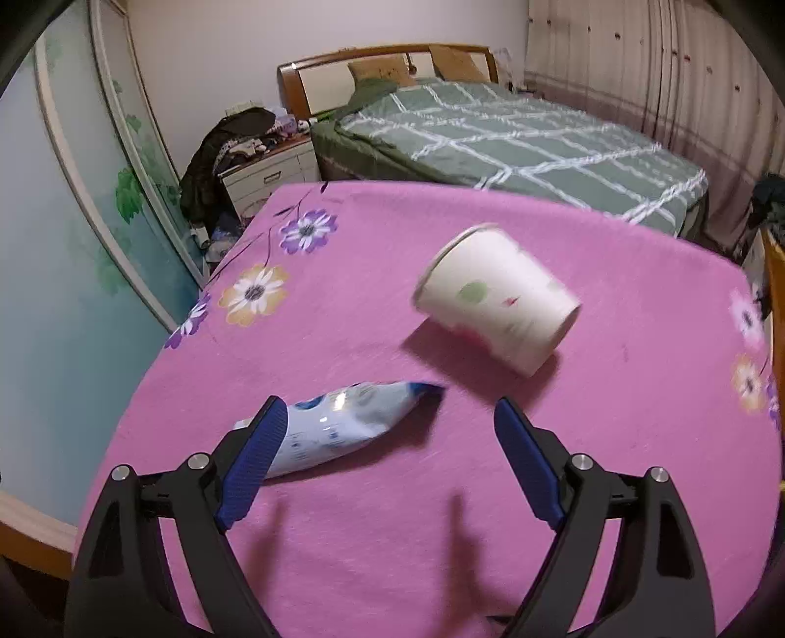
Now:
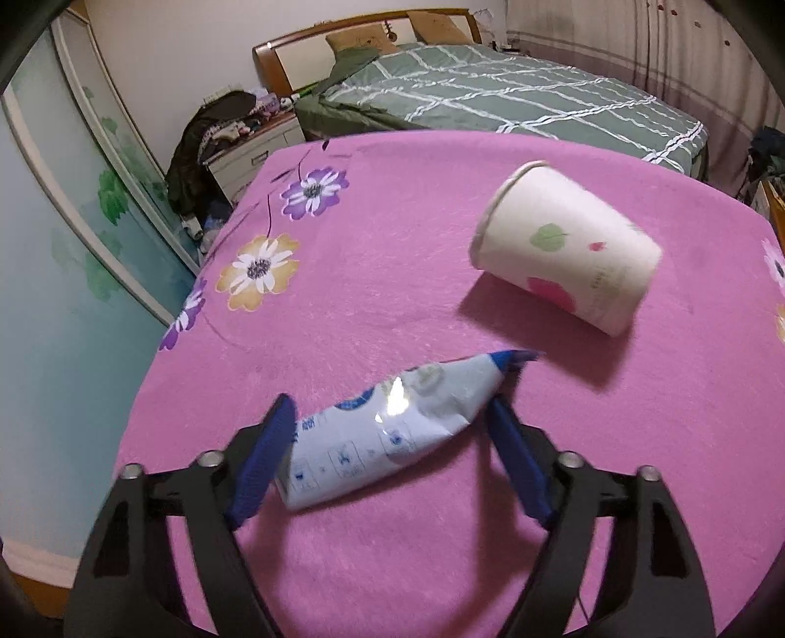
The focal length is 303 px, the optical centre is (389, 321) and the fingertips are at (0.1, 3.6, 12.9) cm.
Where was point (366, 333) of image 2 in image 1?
[329, 355]
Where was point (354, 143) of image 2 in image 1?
[349, 189]
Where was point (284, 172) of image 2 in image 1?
[285, 209]
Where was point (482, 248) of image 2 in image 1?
[421, 297]
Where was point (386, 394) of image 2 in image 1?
[331, 401]
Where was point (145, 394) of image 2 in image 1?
[146, 387]
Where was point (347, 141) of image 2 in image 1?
[342, 186]
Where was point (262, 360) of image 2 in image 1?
[247, 368]
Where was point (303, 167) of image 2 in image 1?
[302, 206]
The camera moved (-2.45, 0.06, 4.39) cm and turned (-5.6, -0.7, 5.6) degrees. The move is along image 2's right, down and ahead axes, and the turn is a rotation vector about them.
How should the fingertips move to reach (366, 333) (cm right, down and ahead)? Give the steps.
Same point in image 1: (329, 355)
Lens distortion: small
Corrected for the turn = (329, 355) rotated by (5.6, 0.7, -5.6) degrees = (335, 331)
Disparity in x = 335 - 366 = -31 px
Pixels from centre = 335 - 389 = -54 px
Depth = (focal length · move right - pixels from centre · move ahead) / disparity = (303 · (-2.45) - (-54) · 4.39) / (-31) = (-742.35 - (-237.06)) / (-31) = -505.29 / (-31) = 16.3 cm
Right of the camera = (x - centre x) · depth / focal length = (366 - 389) · 16.3 / 303 = -1.2 cm
Down from the camera = (y - centre y) · depth / focal length = (333 - 321) · 16.3 / 303 = 0.6 cm
From the fingertips = (right, down, depth) - fingertips = (-1.2, 0.6, 16.3) - (0.1, 3.6, 12.9) = (-1.3, -3.0, 3.4) cm
Between the fingers? no
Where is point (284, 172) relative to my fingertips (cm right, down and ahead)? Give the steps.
Same point in image 1: (285, 209)
Lens distortion: too large to triangulate
Depth ≈ 27.4 cm
Right of the camera ≈ -11.0 cm
Down from the camera ≈ -15.5 cm
From the fingertips = (right, down, depth) - fingertips = (-11.0, -15.5, 27.4) - (0.1, 3.6, 12.9) = (-11.1, -19.1, 14.5) cm
Between the fingers? no
